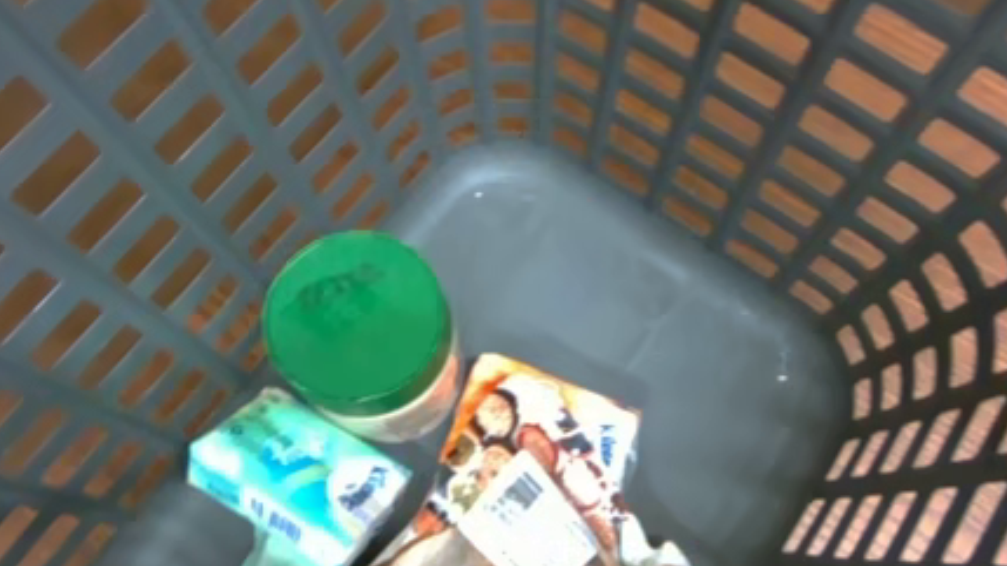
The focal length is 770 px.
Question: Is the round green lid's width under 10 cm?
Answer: Yes.

